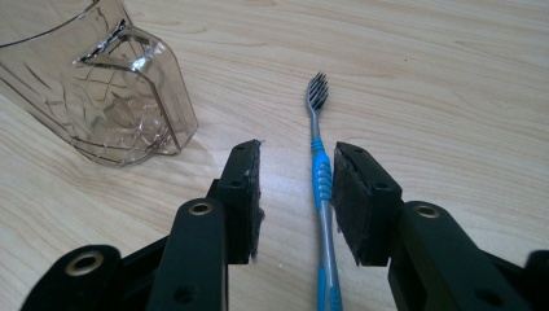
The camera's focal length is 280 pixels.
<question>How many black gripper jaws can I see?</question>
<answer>There are two black gripper jaws.</answer>
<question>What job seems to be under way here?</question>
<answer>The gripper seems to be getting ready to pick up a toothbrush.</answer>
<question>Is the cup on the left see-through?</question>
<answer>Yes, the cup on the left is see-through.</answer>
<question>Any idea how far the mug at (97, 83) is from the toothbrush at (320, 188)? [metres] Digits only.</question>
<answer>0.128</answer>
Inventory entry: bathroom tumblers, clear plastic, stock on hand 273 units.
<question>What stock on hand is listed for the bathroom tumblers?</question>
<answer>273 units</answer>
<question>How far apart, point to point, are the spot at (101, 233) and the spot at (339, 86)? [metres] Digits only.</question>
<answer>0.196</answer>
